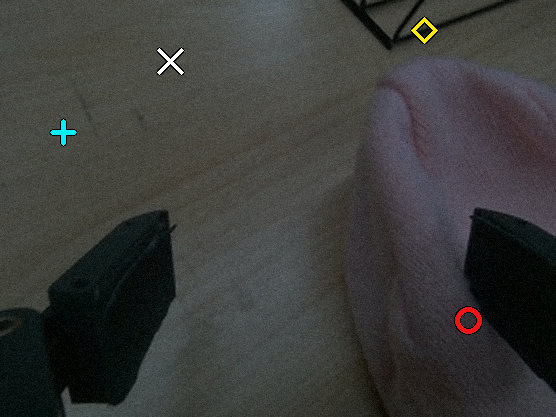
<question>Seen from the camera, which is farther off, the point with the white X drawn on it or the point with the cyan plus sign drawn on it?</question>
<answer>the point with the white X drawn on it</answer>
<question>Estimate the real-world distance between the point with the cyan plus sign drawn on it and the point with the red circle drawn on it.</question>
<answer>about 17.7 centimeters</answer>
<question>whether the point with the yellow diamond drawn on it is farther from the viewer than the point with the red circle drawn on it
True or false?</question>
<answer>true</answer>
